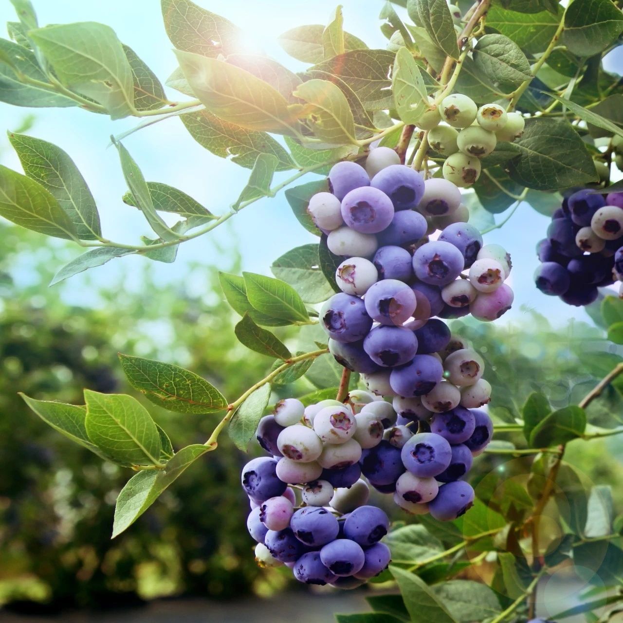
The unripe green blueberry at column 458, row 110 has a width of 11 mm.
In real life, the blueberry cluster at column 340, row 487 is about 86 mm long.
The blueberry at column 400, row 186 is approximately 15 mm in width.
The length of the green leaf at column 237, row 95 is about 43 mm.
